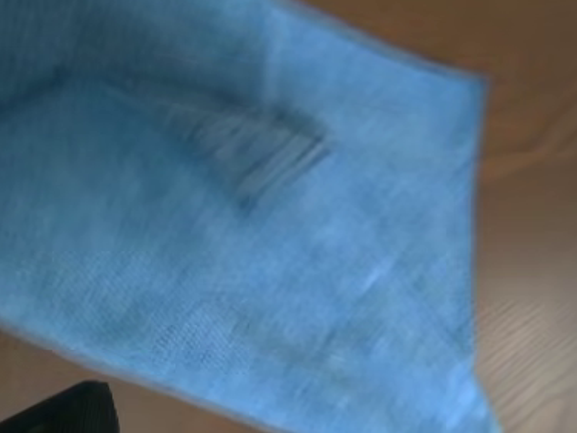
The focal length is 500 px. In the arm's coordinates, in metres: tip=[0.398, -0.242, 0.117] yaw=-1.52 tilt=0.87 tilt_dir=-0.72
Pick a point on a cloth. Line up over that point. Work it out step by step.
Cloth: pixel (165, 165)
Spot straight below the gripper: (145, 351)
Error right in the image ~ 0.003 m
Error up in the image ~ 0.072 m
Image right, in the arm's axes = (cos(yaw), sin(yaw)) = (cos(-1.52), sin(-1.52)) = (0.051, -0.999)
Image up, in the arm's axes = (-sin(yaw), cos(yaw)) = (0.999, 0.051)
Move = error right * image right + error up * image up = 0.003 * (0.051, -0.999) + 0.072 * (0.999, 0.051) = (0.072, 0.001) m
Goal = tip + move = (0.398, -0.242) + (0.072, 0.001) = (0.470, -0.241) m
Distance to move = sqrt(0.072**2 + 0.001**2) = 0.072 m
Already lined up (within 0.02 m)? 0.072 >= 0.02, so no
